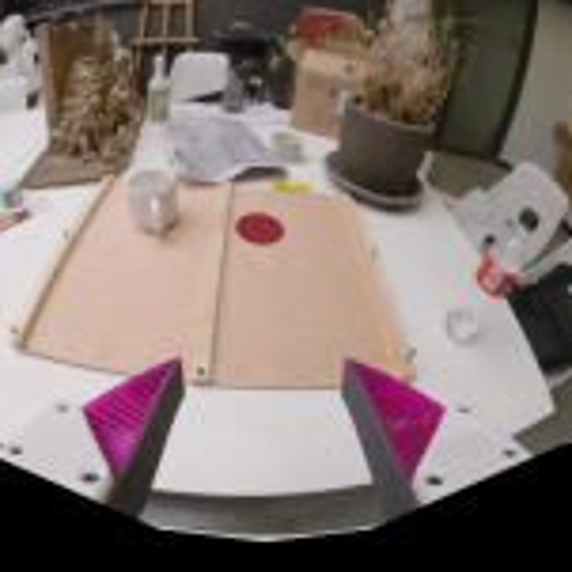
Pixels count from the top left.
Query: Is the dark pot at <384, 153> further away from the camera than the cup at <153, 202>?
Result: yes
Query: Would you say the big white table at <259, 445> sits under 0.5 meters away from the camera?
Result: yes
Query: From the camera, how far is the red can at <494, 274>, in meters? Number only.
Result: 0.39
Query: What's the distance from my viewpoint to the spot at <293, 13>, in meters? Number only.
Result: 1.87
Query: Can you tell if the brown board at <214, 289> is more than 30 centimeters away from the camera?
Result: yes
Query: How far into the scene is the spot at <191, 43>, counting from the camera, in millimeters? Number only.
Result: 1931
